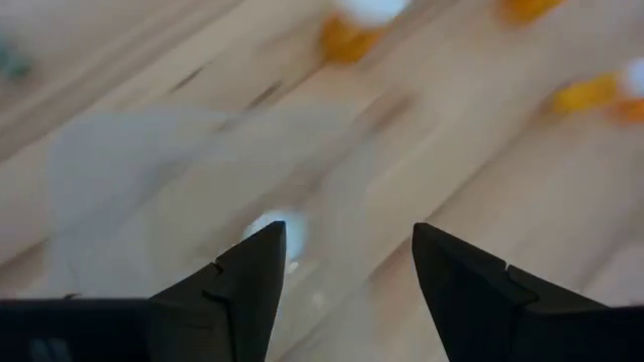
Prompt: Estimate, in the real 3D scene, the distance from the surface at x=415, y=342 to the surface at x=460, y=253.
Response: 19.5 centimeters

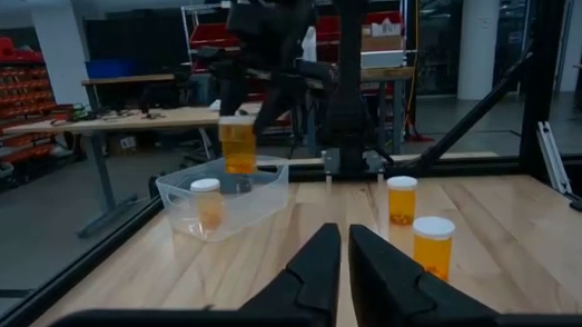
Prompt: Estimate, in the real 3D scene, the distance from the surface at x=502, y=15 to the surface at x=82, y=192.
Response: 574.0 centimeters

